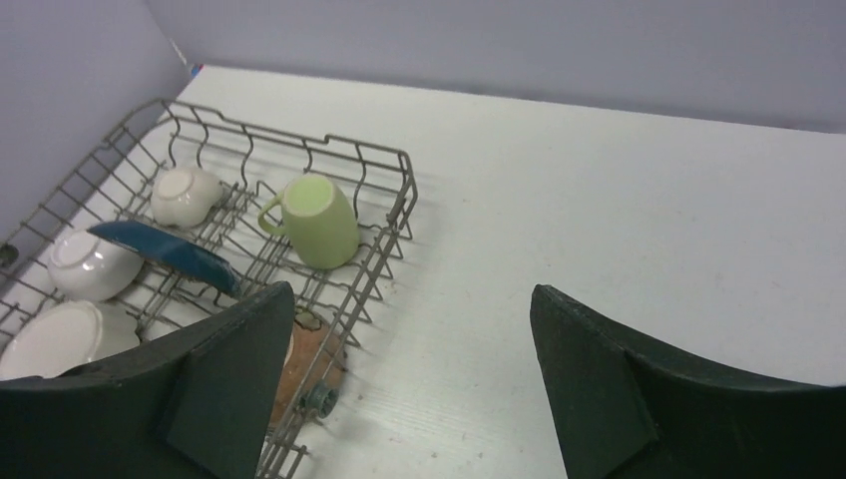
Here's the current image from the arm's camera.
(1) Taking the blue dish at (160,246) as the fixed target, in which direction, right or left, must the light green mug travel within the frame?
Solution: left
(2) Using the light green mug as the origin, is the dish rack at (256,155) up or down along the image's vertical axis?
Solution: up
(3) Considering only width, is the light green mug narrow enough to pass between fingers opened to 200 millimeters? (yes/no)
Solution: yes
